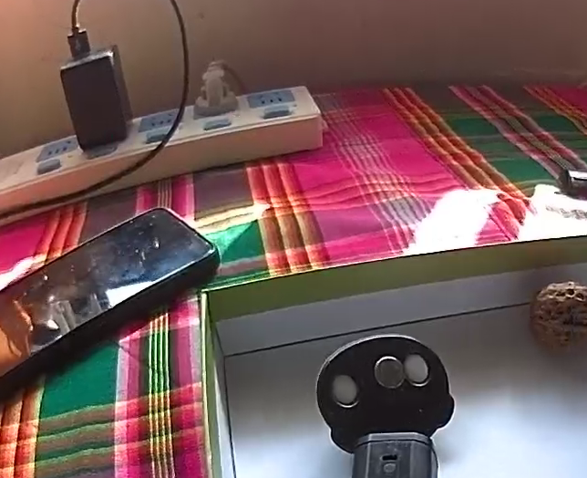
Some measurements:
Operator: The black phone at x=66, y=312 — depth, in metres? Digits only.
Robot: 0.257
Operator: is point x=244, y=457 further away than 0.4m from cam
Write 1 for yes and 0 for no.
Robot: 0
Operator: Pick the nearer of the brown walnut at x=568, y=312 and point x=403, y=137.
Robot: brown walnut at x=568, y=312
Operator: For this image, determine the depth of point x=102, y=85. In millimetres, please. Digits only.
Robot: 371
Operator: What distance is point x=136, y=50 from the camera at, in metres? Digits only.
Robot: 0.498
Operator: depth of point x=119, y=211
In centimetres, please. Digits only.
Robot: 36.2
